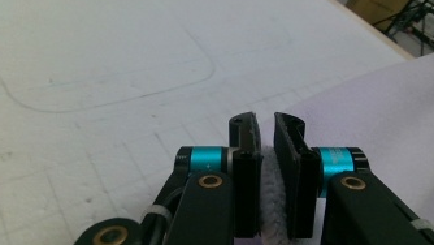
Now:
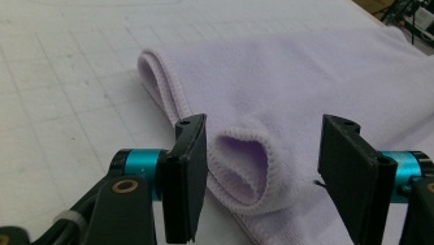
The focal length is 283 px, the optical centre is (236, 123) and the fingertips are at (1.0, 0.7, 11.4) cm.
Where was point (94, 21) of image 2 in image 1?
[116, 129]
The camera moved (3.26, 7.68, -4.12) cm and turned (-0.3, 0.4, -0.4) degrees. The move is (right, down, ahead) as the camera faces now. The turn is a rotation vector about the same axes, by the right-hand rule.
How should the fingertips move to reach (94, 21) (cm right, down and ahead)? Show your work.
In image 1: (116, 129)
Lens distortion: small
With the camera's turn undone = (116, 129) rotated by (0.3, -0.4, 0.4) degrees = (114, 127)
Parallax in y = 127 − 21 = 106 px
Pixels from centre = 127 − 123 = 4 px
Depth = (focal length × move down − pixels from centre × move ahead) ÷ parallax = (283 × 7.68 − 4 × (-4.12)) ÷ 106 = (2173.44 − (-16.48)) ÷ 106 = 2189.92 ÷ 106 = 20.7 cm
Right of the camera = (x − centre x) × depth ÷ focal length = (94 − 236) × 20.7 ÷ 283 = -10.4 cm
Down from the camera = (y − centre y) × depth ÷ focal length = (21 − 123) × 20.7 ÷ 283 = -7.5 cm
Offset = (right, down, depth) − fingertips = (-10.4, -7.5, 20.7) − (1.0, 0.7, 11.4) = (-11.4, -8.2, 9.3) cm
If I closed now, would that point be between the fingertips? no
